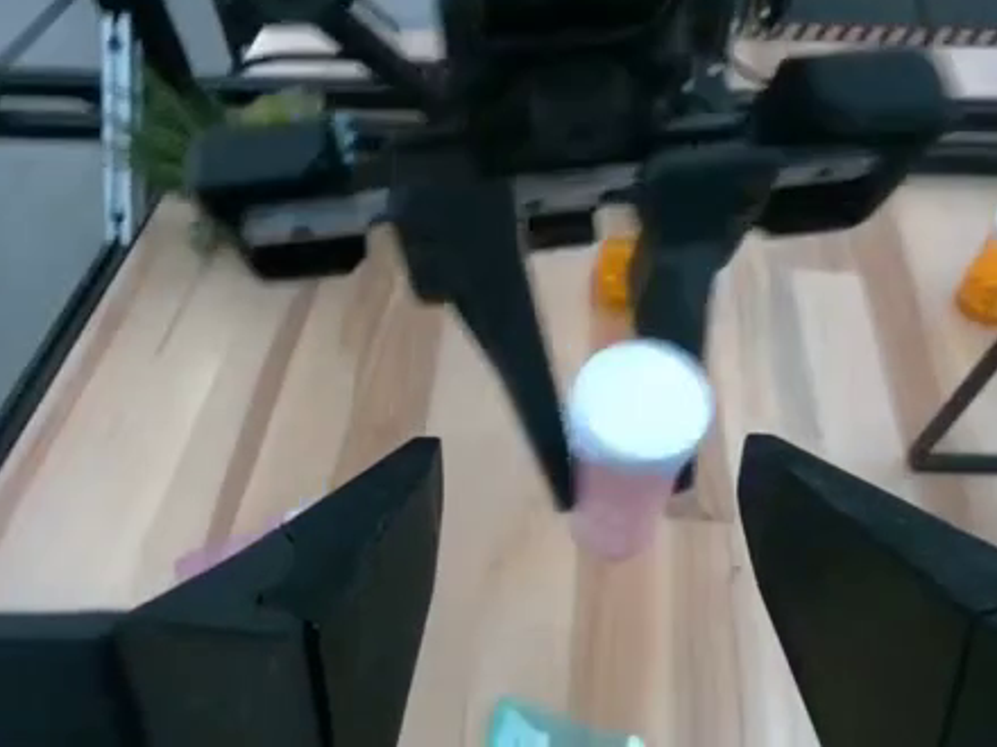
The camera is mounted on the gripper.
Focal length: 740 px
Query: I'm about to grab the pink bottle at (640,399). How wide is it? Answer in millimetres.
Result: Looks like 23 mm.
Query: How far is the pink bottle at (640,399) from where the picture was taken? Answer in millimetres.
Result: Around 133 mm.
